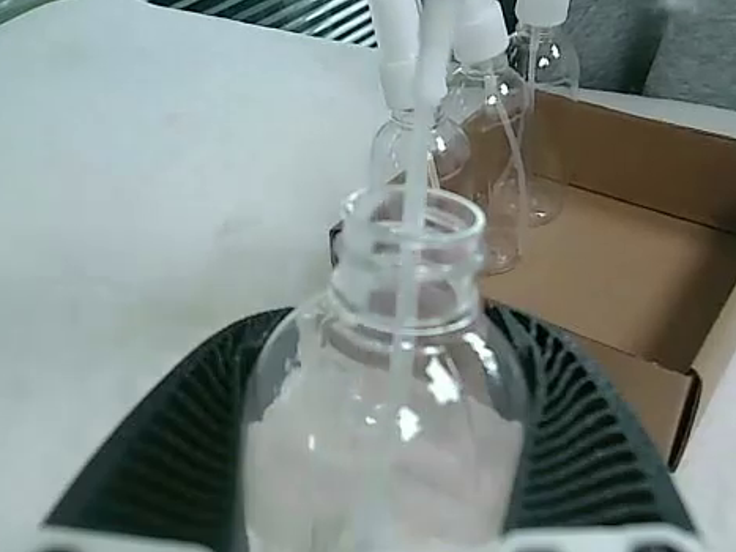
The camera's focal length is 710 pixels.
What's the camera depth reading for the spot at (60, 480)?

28.4 cm.

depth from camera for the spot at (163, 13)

It's about 69.9 cm away.

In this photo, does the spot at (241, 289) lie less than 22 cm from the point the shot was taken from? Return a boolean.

False

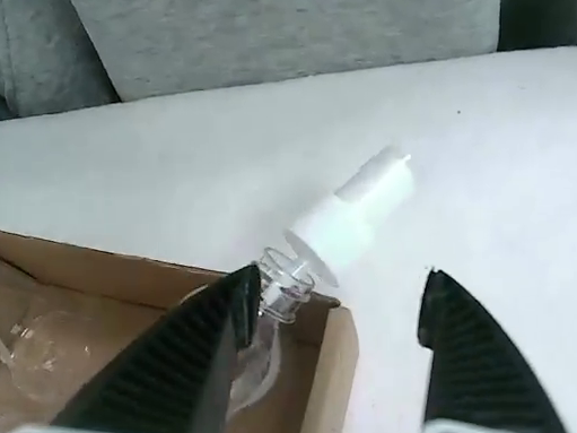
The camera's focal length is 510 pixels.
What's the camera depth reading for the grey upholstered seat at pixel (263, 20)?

22.5 cm.

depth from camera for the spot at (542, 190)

It's about 21.0 cm away.

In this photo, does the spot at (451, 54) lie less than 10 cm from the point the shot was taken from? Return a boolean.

False

